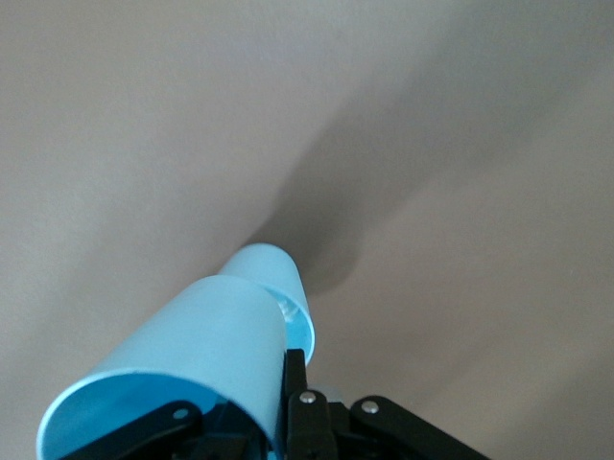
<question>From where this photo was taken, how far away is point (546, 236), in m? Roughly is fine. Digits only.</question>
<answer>0.29</answer>
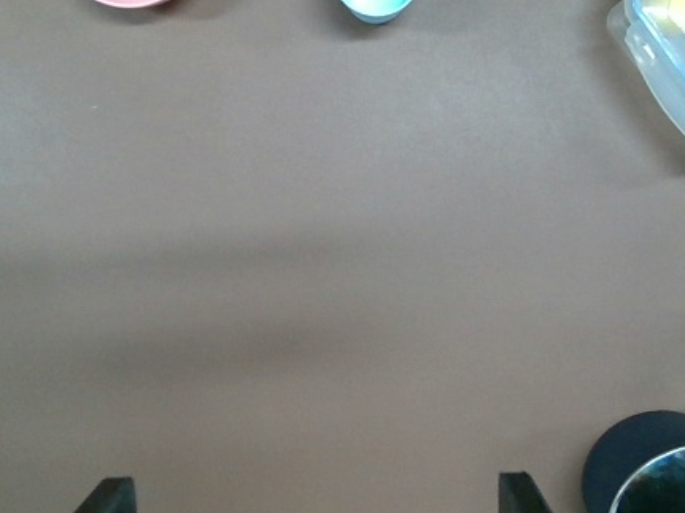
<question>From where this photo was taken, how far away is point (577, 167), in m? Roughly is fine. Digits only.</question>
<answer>0.58</answer>
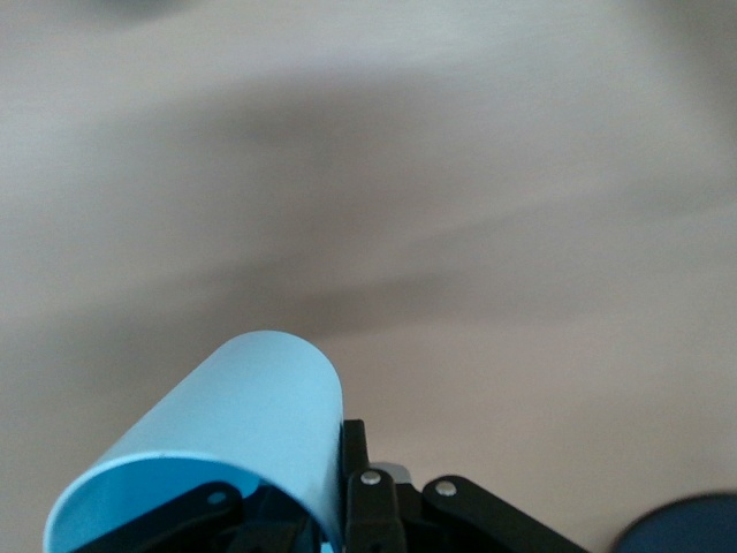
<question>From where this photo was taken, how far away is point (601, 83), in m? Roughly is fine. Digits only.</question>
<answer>0.22</answer>
